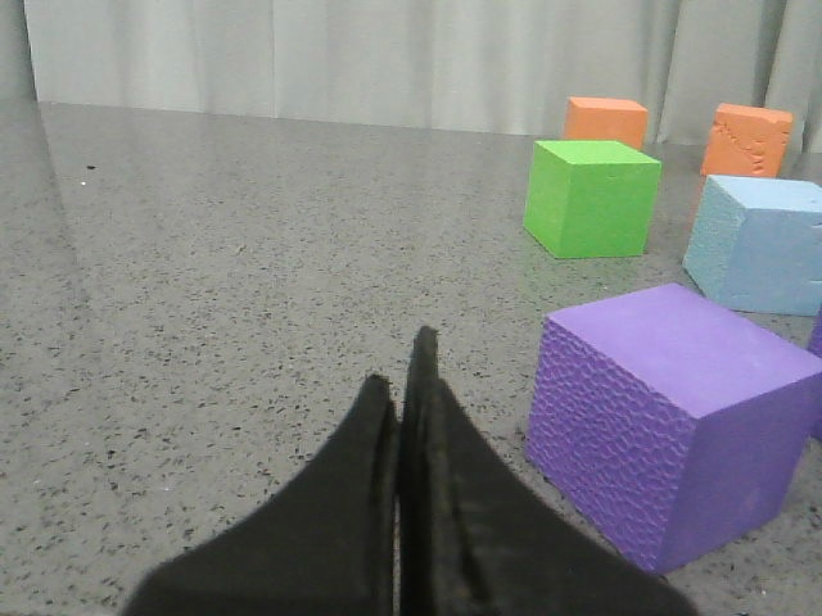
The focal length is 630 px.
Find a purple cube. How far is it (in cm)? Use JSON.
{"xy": [674, 411], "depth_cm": 16.4}
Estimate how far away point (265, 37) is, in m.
0.710
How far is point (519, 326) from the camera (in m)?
0.318
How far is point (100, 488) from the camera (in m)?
0.206
